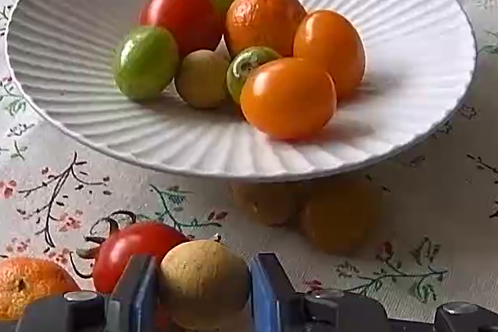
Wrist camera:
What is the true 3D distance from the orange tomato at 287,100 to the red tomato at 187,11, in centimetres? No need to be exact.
8 cm
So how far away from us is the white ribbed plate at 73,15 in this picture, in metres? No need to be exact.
0.29 m
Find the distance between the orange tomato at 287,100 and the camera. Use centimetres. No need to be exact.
22 cm
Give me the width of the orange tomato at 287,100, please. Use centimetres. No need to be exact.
3 cm
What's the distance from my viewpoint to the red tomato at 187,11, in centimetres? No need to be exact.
27 cm
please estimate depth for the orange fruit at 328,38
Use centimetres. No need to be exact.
24 cm
